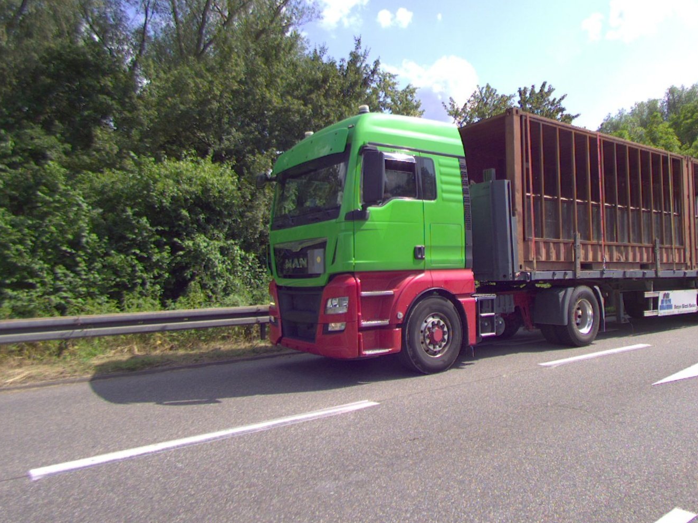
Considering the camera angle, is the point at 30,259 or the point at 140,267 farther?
the point at 140,267

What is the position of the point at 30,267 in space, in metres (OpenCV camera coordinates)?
(-6.09, 0.11, 10.81)

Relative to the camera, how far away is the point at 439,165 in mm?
7298

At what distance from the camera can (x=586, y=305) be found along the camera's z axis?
366 inches

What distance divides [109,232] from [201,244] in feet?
6.54

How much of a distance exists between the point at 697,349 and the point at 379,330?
5.41 metres

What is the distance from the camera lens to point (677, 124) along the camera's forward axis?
121 ft

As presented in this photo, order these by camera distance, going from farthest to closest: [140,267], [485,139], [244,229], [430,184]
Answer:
[244,229], [140,267], [485,139], [430,184]

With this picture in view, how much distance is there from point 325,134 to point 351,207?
58.9 inches

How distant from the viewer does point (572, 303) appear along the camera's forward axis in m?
8.79

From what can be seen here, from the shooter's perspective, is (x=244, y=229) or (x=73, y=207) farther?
(x=244, y=229)

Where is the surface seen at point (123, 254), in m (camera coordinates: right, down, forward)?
(-4.86, -0.16, 11.98)

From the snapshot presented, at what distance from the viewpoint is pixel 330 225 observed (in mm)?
6823

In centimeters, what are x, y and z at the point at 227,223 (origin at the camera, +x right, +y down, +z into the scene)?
(-307, -95, 1378)

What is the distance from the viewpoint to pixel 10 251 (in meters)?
10.7

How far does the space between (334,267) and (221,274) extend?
6.82m

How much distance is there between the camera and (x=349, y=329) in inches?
253

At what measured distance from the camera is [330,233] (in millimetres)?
6793

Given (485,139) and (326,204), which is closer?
(326,204)

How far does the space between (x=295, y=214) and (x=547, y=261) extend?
4.28 m

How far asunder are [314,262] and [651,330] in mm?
7847

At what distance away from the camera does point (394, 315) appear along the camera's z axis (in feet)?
22.3

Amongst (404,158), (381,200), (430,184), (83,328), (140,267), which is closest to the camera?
(381,200)
